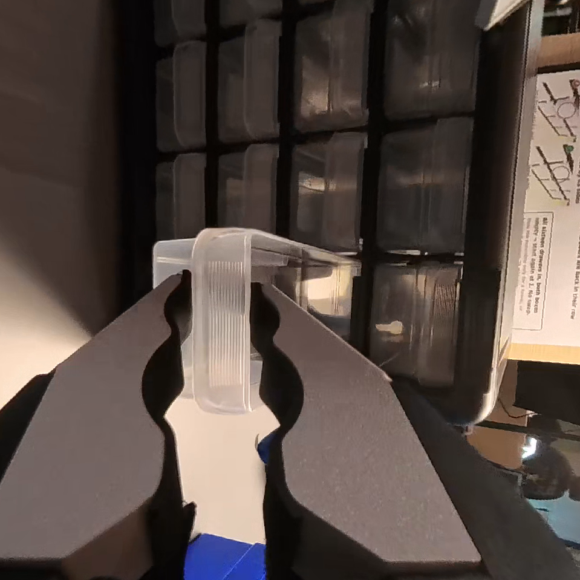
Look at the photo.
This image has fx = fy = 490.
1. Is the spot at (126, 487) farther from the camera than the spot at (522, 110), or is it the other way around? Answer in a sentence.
In this photo, of the spot at (126, 487) and the spot at (522, 110), the more distant one is the spot at (522, 110).
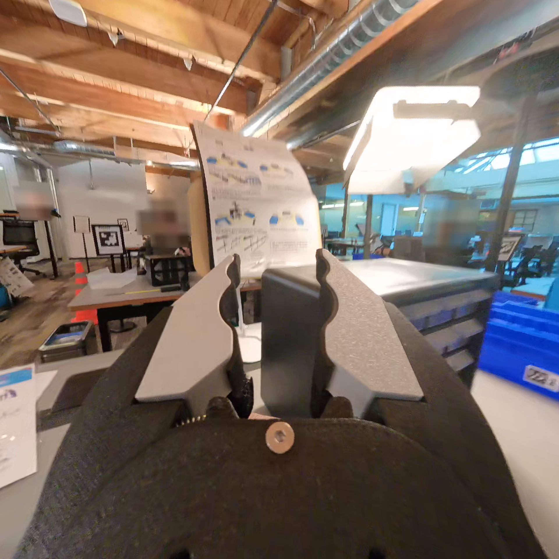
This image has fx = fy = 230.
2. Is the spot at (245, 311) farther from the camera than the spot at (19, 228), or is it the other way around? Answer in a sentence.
In this photo, of the spot at (245, 311) and the spot at (19, 228), the more distant one is the spot at (19, 228).
